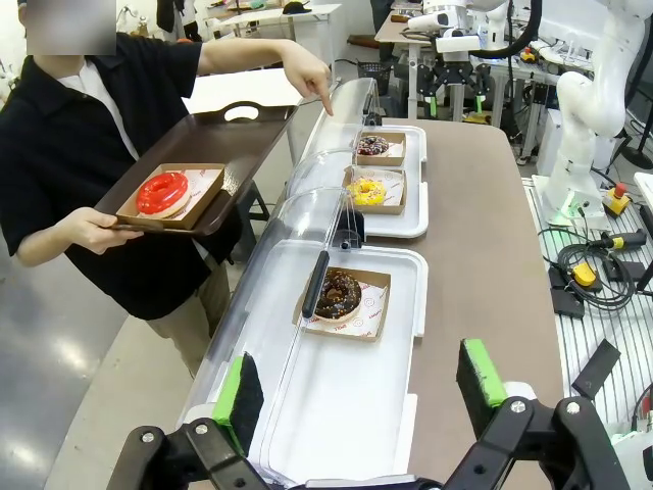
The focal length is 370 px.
Tell me the distance between the camera and the spot at pixel (162, 342). Measure in feet. 5.4 ft
Looking at this photo, what's the depth of the spot at pixel (482, 131) (feet)? 3.3 ft
How far off is the spot at pixel (528, 90) from the spot at pixel (587, 28) (feet)? 2.5 ft
Between the spot at pixel (84, 86) and the spot at pixel (587, 28), which is nearer the lens? the spot at pixel (84, 86)
So how far away from us is the spot at pixel (99, 316) in this picture (feet)? 5.8 ft
